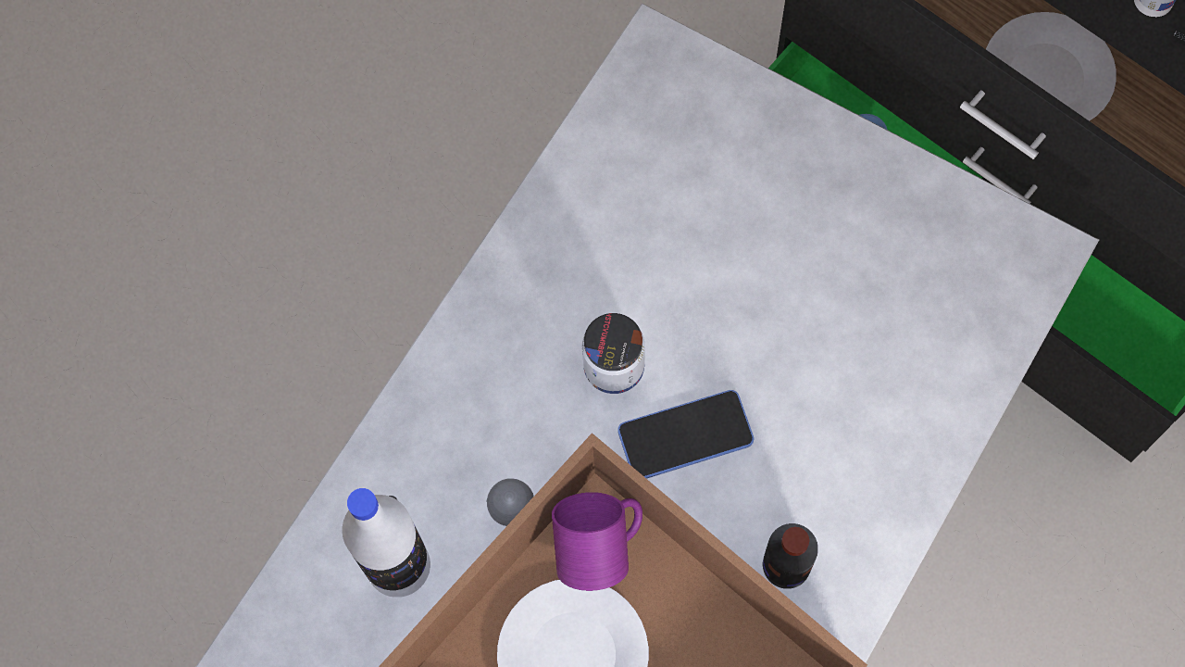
From point (502, 601), how far is the bottle located at (385, 543)?
[A] 0.12 m [B] 0.24 m [C] 0.87 m [D] 0.46 m
B
Not the pixel distance, the real one: how far is point (657, 507) from the phone located at (686, 434)?
[A] 0.14 m [B] 0.07 m
A
depth of the jar located at (613, 353)
[A] 3.28 m [B] 1.33 m [C] 2.09 m
C
In this picture, how far from the camera is the bottle located at (385, 543)?
[A] 2.70 m [B] 1.90 m [C] 0.94 m [D] 1.34 m
B
depth from camera for point (797, 350)
[A] 2.19 m [B] 1.48 m
A
Estimate the distance from the camera to point (502, 601).
[A] 0.88 m [B] 1.35 m [C] 3.22 m [D] 2.09 m
D
For this image, is the phone located at (686, 434) less than 4 m away from the camera?
[A] No [B] Yes
B
